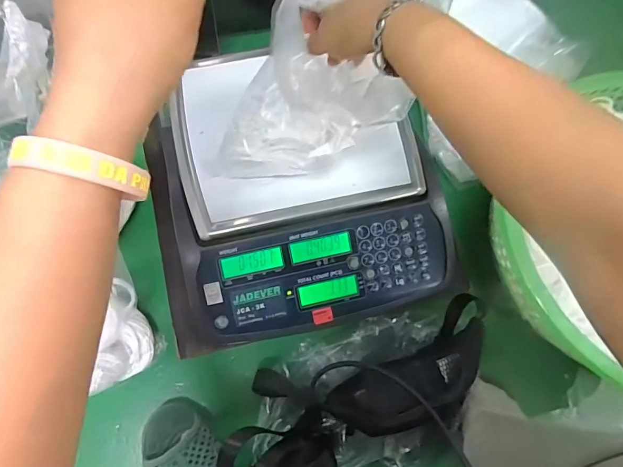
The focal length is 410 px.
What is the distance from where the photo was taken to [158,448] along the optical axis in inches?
19.87

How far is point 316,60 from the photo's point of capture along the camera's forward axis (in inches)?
10.38

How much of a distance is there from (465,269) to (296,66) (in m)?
0.47

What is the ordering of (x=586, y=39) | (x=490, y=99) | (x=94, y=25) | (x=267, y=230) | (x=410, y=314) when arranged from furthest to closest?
(x=586, y=39)
(x=410, y=314)
(x=267, y=230)
(x=490, y=99)
(x=94, y=25)

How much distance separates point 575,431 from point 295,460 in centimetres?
32.2

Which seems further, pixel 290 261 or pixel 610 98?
pixel 610 98

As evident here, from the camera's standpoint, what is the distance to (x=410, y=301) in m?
0.56

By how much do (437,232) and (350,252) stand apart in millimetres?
117

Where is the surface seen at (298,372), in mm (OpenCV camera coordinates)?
(-19, 188, 556)

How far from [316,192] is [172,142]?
19.4cm

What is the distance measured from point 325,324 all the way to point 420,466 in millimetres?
225

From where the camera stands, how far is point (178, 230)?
0.48m

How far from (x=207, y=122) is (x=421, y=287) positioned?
1.147 ft

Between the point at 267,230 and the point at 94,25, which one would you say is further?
the point at 267,230

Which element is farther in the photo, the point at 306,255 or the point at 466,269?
the point at 466,269

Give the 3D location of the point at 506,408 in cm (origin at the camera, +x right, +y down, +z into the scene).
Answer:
(25.2, 22.8, 55.8)

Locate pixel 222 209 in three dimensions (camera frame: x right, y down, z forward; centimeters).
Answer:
(-10.7, -2.9, 48.3)

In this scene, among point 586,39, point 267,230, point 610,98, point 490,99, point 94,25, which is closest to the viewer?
point 94,25

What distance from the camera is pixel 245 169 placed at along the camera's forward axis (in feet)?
1.61

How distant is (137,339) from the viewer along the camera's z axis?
0.53 m

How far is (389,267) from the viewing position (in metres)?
0.54

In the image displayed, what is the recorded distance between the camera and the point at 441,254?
547mm

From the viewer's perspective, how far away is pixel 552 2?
95.6cm
